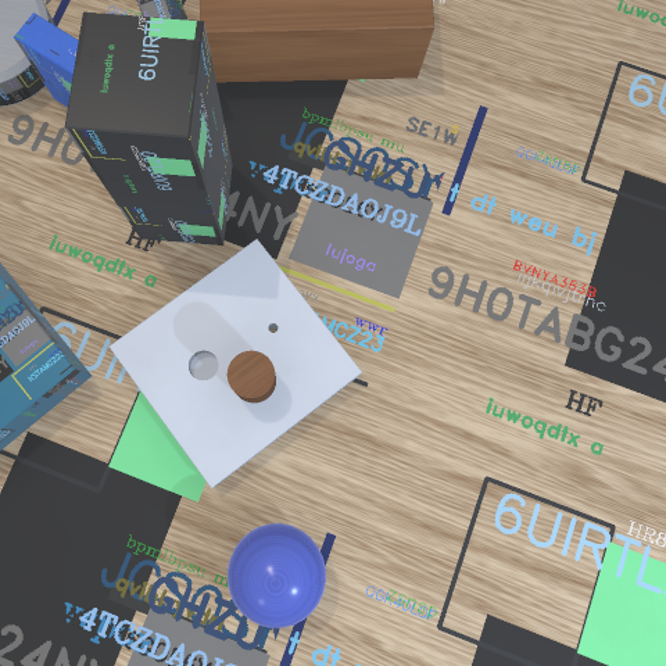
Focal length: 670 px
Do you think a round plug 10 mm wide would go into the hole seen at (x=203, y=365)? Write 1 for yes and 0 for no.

1

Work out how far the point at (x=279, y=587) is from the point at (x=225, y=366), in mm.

134 mm

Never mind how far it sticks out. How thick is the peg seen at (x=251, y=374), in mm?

27 mm

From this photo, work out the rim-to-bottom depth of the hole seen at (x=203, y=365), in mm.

9 mm

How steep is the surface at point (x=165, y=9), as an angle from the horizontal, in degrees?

0 deg

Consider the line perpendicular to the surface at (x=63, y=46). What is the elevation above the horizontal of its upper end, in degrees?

90 deg

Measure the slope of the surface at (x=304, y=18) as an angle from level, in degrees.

0 deg

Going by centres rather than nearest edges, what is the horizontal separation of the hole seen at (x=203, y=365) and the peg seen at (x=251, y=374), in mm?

33 mm

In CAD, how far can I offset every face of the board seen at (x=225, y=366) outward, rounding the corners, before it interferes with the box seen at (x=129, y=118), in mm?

15 mm

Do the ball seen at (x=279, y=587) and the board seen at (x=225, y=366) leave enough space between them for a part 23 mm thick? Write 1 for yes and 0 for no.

1

